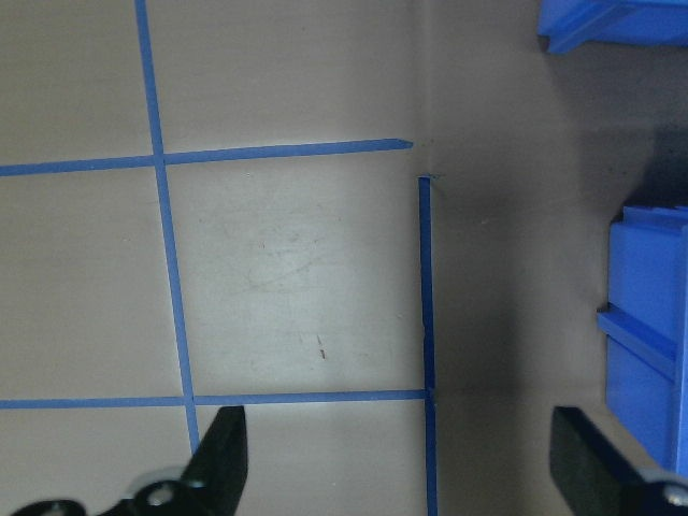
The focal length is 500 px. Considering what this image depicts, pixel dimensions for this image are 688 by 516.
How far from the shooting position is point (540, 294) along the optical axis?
458 millimetres

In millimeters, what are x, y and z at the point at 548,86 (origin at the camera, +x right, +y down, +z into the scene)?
(172, -147, 426)

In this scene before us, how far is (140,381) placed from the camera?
0.501 metres

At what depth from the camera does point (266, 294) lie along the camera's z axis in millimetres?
476

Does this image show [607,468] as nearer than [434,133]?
Yes

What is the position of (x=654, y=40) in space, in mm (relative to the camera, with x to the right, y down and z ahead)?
(247, -176, 400)

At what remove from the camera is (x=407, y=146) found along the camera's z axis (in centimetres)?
44.3

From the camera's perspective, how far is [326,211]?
1.503 ft

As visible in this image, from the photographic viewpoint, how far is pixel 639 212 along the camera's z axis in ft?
1.356

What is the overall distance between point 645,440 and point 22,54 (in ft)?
2.074

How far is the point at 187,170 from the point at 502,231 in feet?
0.964

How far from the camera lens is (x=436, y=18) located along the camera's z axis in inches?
16.62

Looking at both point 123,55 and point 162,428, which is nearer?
point 123,55

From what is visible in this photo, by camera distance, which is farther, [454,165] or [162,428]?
[162,428]

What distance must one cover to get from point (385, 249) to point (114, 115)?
277mm

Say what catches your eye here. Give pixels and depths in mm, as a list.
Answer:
- battery box (613, 23): 332 mm

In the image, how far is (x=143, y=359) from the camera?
497 mm

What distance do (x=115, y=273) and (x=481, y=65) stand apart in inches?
15.30
